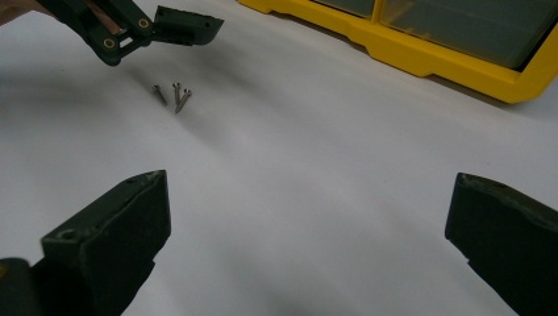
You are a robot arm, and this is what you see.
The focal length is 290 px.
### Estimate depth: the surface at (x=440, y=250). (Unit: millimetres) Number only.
151

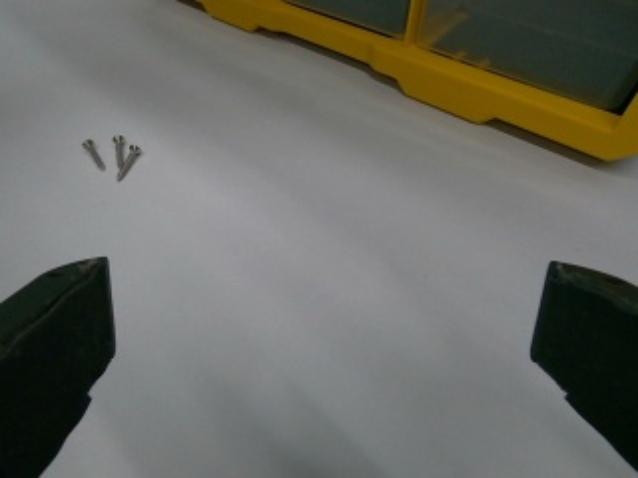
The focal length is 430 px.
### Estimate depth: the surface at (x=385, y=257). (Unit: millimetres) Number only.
199

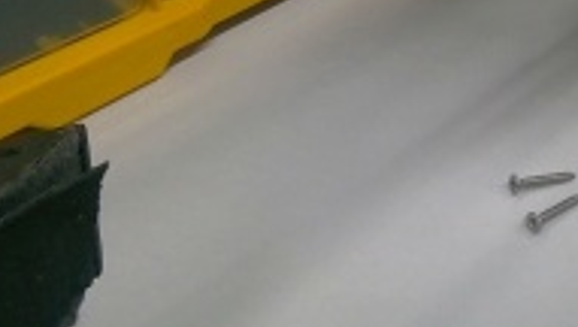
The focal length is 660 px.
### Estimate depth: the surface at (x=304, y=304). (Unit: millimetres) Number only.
199

